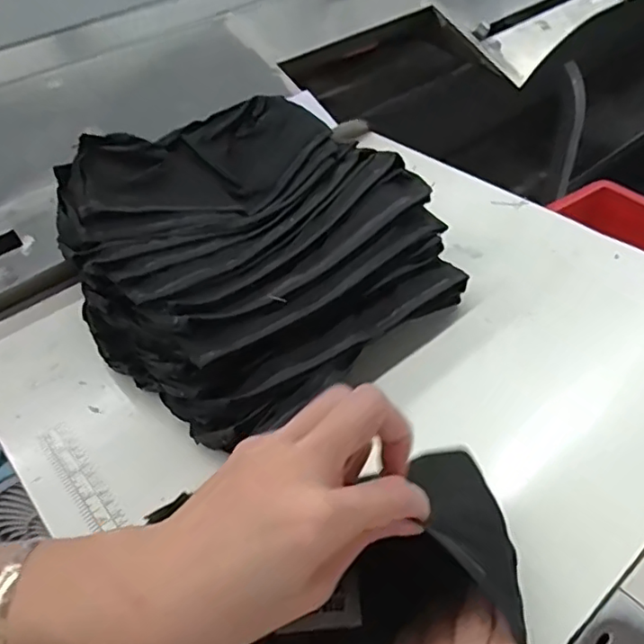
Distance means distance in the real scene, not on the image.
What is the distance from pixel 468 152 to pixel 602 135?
0.471m

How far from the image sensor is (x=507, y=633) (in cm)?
27.9

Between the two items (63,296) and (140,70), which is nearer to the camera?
(63,296)

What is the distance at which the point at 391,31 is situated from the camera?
3.639 feet

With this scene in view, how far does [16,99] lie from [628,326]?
2.635 ft

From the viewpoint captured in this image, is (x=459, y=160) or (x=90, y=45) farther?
(x=459, y=160)

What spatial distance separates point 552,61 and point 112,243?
4.342ft

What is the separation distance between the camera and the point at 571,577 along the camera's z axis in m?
0.345

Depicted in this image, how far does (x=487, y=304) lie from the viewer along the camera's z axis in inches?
20.35

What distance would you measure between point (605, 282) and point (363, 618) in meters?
0.364

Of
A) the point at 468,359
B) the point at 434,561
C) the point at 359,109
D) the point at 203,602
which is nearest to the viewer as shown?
the point at 203,602

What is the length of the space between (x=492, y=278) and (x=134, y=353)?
0.321m

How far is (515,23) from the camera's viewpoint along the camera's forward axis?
3.673ft

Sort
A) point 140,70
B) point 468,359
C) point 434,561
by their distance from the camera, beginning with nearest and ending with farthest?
1. point 434,561
2. point 468,359
3. point 140,70

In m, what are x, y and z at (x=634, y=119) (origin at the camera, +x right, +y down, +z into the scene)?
(0.943, -0.612, 1.794)

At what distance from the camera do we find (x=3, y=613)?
23.0 centimetres

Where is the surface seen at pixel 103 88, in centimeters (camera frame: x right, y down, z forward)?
(-34.0, -36.3, 92.6)

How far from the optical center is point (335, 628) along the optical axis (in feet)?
1.085

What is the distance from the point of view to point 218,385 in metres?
0.413

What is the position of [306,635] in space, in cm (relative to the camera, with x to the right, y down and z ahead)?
(-0.9, 17.3, 32.9)

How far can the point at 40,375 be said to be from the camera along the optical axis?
0.495 metres

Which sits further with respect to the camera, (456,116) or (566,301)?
(456,116)

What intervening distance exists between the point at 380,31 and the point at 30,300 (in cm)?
82.1
